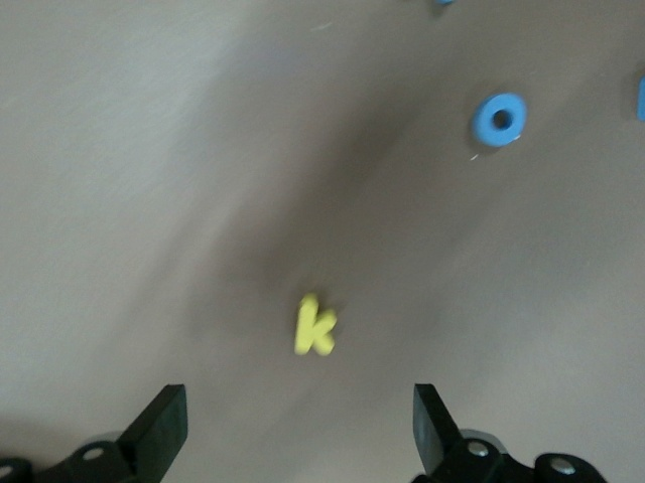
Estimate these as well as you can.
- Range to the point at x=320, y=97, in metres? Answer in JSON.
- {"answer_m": 0.184}
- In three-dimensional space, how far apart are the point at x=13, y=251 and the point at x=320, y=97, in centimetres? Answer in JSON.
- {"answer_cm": 16.9}
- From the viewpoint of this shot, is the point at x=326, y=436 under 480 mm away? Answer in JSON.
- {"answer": true}
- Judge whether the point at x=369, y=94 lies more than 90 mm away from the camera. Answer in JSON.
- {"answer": true}
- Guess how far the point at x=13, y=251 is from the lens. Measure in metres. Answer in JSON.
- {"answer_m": 0.192}
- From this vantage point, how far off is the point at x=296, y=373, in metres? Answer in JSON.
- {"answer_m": 0.241}
